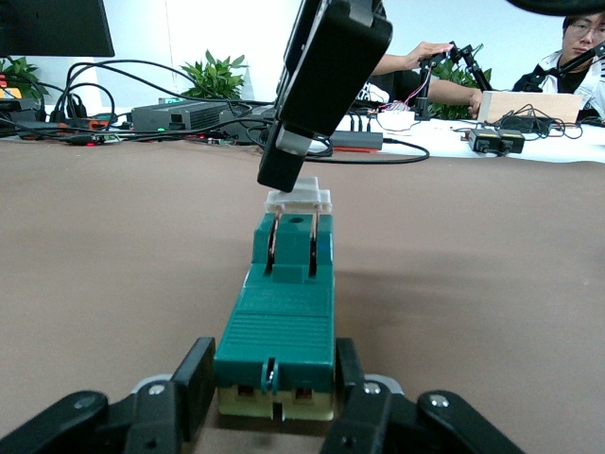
From the lens, the spot at (515, 311) is about 21.3 centimetres away.
The camera is separated from the spot at (132, 181) by 43.7 centimetres.
The depth of the spot at (114, 177) is 45.2 centimetres.
The real-world distance between the spot at (114, 177) and the spot at (181, 411) is approximately 40.6 centimetres.
